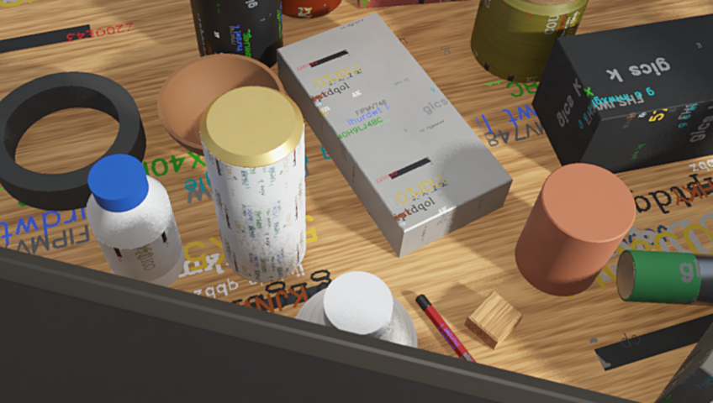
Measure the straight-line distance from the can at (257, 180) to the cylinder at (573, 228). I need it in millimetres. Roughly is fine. 183
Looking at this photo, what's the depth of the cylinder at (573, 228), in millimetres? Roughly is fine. 433
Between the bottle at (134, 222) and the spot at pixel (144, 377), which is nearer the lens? spot at pixel (144, 377)
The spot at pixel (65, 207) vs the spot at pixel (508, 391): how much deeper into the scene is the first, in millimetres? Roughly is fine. 243
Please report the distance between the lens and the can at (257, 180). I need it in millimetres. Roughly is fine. 384
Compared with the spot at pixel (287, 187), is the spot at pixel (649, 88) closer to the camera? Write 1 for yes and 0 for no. 0
